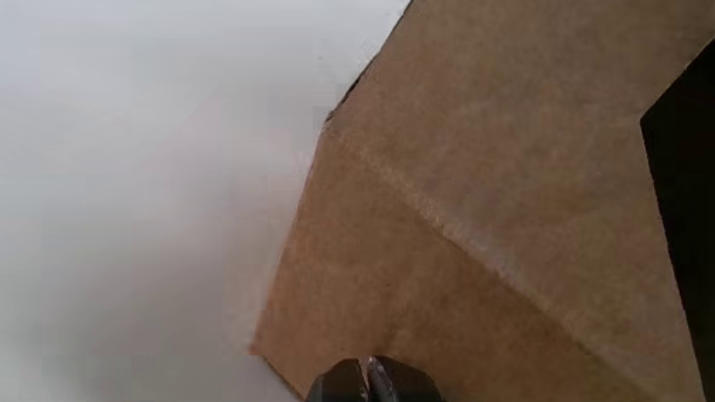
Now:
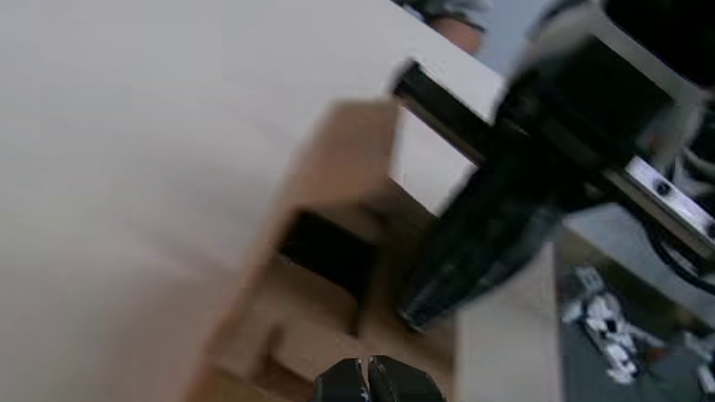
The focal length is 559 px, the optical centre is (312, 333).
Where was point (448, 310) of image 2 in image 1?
moved
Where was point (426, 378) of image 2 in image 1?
on the gripper
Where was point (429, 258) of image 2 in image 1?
moved
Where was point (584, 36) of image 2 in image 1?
out of view
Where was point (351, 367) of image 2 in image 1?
on the gripper
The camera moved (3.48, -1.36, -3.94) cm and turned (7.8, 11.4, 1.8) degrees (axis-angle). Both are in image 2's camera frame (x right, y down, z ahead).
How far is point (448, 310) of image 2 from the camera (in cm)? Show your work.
Match in image 1: it moved, so can't triangulate
Depth by eye ≈ 15.8 cm
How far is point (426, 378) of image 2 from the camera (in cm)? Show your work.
Match in image 1: it moves with the camera, so can't triangulate
Depth by eye ≈ 8.2 cm
